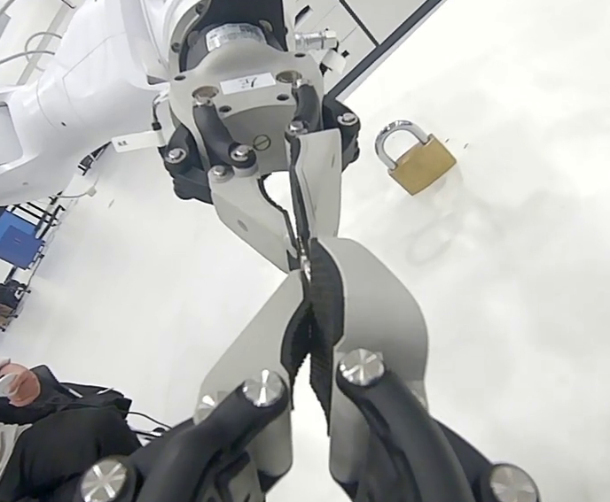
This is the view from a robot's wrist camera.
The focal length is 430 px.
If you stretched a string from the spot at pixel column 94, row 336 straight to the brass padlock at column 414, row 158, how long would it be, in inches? ~140.6 inches
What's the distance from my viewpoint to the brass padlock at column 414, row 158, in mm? ~338 millimeters
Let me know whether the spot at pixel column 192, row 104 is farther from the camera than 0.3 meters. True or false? False
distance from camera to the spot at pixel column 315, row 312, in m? ~0.110 meters
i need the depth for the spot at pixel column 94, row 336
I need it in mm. ~3332 millimeters
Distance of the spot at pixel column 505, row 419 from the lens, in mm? ~215 millimeters
